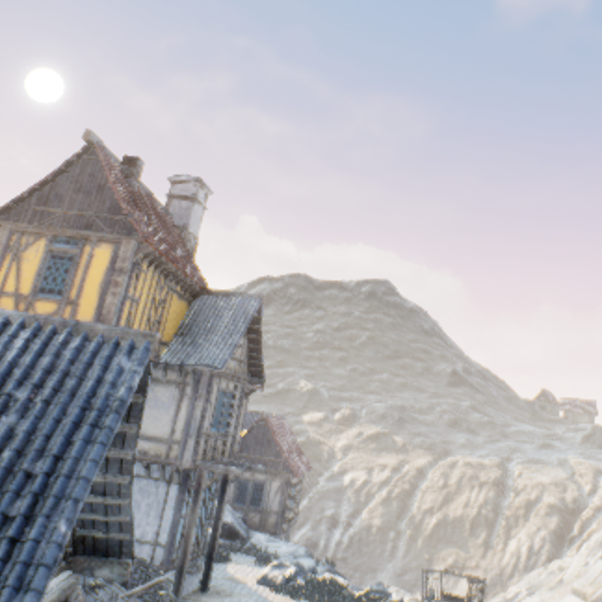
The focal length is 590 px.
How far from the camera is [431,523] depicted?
6274cm

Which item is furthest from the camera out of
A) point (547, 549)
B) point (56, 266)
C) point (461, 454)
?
point (461, 454)

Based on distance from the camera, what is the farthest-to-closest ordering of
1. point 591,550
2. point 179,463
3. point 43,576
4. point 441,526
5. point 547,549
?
1. point 441,526
2. point 547,549
3. point 591,550
4. point 179,463
5. point 43,576

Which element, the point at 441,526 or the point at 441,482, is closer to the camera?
the point at 441,526

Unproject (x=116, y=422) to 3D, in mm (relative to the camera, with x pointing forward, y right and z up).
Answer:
(6781, -1877, -1194)

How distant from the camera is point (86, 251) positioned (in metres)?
17.8

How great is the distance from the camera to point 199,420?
20.7 metres

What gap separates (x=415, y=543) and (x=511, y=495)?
537 inches

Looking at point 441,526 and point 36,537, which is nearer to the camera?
point 36,537

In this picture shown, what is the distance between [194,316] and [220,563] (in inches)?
430

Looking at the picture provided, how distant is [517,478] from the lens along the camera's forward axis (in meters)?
71.6

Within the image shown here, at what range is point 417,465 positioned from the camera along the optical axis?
74991 mm

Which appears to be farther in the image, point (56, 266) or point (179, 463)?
point (179, 463)

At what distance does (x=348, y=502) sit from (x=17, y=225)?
180ft

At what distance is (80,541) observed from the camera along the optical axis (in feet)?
30.9

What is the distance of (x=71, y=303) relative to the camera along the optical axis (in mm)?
17518

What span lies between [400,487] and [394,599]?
47386mm

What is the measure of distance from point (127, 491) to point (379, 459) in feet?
236

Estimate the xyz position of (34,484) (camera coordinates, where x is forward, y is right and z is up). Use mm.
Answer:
(6167, -2403, -1606)

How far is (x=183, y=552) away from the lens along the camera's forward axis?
20.4 m

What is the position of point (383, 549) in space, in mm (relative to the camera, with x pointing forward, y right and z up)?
(59762, 8214, -22559)

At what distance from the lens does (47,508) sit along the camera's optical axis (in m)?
6.00

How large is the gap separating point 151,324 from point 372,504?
51930 millimetres
